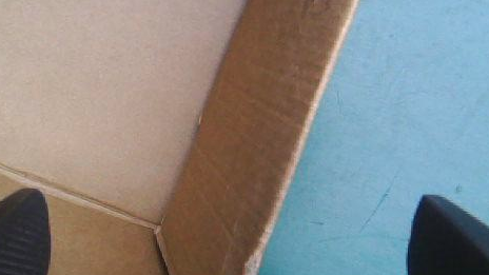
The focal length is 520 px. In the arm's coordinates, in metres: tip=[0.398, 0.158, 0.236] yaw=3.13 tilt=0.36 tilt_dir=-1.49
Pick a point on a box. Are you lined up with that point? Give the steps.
Box: pixel (116, 36)
Spot straight below the gripper: (233, 178)
Error right in the image ≈ -0.063 m
Error up in the image ≈ 0.059 m
Image right, in the arm's axes = (cos(yaw), sin(yaw)) = (cos(3.13), sin(3.13)) = (-1.000, 0.012)
Image up, in the arm's axes = (-sin(yaw), cos(yaw)) = (-0.012, -1.000)
Move = error right × image right + error up × image up = -0.063 × (-1.000, 0.012) + 0.059 × (-0.012, -1.000) = (0.062, -0.060) m
Target = tip + move = (0.398, 0.158) + (0.062, -0.060) = (0.460, 0.098) m
Length of the move = √(0.062² + (-0.060)²) = 0.086 m
Lined up (within 0.02 m)? 0.086 ≥ 0.02, so no
